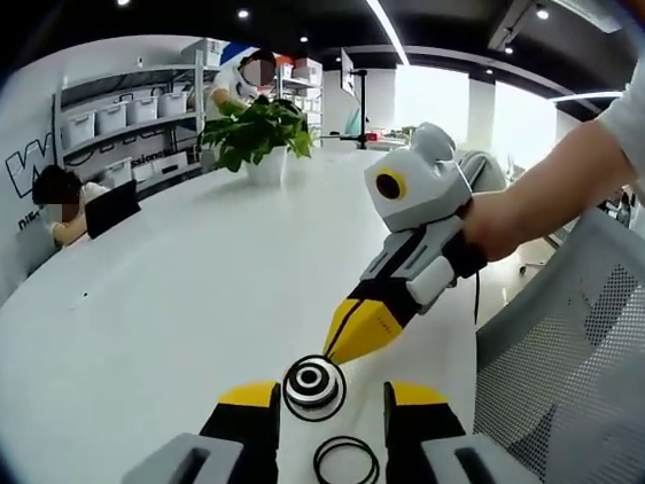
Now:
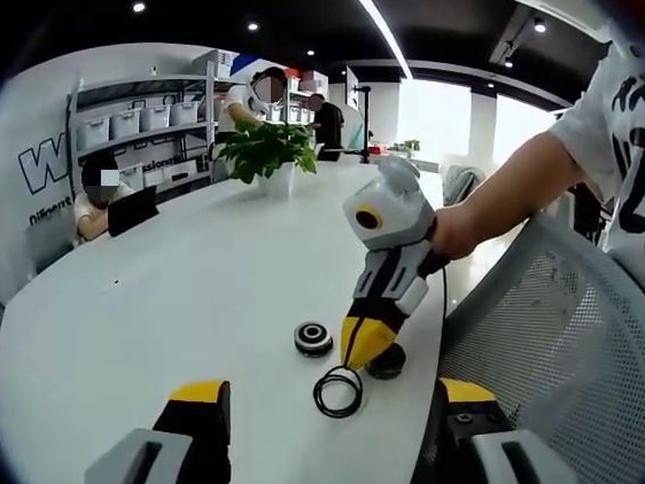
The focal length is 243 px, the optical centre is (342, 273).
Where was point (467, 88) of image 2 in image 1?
[465, 74]
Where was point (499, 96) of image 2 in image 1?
[498, 83]
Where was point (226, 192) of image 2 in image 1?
[213, 182]
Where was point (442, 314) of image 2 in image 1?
[473, 327]
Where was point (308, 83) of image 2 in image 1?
[301, 70]
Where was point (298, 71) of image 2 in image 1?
[291, 58]
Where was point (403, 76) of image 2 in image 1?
[399, 62]
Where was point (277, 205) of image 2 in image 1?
[268, 195]
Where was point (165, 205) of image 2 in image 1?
[148, 201]
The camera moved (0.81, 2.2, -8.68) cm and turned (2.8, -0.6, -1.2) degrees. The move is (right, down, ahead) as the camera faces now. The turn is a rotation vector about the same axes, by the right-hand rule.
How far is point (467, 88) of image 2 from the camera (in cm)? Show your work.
In image 1: (465, 74)
Lens distortion: too large to triangulate
Depth ≈ 363.1 cm
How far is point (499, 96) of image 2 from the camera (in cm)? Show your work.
In image 1: (498, 83)
Lens distortion: too large to triangulate
Depth ≈ 341.1 cm
